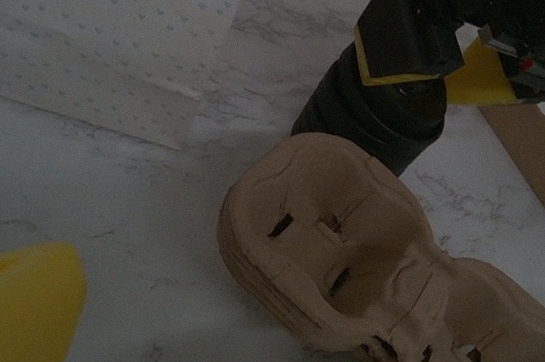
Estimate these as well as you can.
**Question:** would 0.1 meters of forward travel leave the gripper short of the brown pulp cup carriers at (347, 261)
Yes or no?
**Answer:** yes

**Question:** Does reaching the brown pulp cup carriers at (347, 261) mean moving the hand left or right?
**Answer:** right

